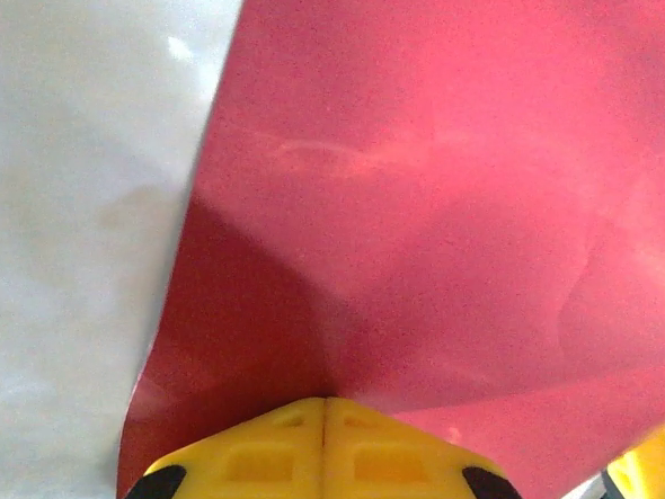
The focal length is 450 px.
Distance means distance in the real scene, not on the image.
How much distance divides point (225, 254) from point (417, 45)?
0.124ft

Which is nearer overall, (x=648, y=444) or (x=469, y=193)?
(x=469, y=193)

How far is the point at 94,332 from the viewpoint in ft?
0.190

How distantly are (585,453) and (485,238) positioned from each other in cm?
10.7

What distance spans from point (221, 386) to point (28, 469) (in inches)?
1.22

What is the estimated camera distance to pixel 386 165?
0.066m

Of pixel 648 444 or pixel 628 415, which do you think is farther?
pixel 648 444

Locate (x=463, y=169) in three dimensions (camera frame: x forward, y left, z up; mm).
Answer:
(72, -21, 13)

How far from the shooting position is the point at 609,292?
104 mm

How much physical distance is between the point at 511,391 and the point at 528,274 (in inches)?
1.43

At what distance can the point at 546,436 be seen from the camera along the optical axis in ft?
0.425

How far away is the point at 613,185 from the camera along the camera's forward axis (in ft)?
0.285

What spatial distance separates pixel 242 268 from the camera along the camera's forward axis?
6.5 cm

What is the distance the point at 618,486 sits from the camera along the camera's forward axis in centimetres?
18.1

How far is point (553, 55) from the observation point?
67mm

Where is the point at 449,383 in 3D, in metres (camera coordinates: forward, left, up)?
(0.100, -0.026, -0.030)

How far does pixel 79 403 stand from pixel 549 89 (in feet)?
0.283

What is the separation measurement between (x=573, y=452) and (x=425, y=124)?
0.423 ft

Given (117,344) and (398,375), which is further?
(398,375)

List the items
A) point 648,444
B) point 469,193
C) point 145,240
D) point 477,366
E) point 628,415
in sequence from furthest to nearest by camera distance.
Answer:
point 648,444 > point 628,415 > point 477,366 > point 469,193 > point 145,240

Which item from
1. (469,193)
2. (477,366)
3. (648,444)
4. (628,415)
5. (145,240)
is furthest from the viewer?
(648,444)

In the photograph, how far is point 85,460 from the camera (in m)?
0.070

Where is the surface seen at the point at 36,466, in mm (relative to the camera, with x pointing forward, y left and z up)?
(66, 46, -34)
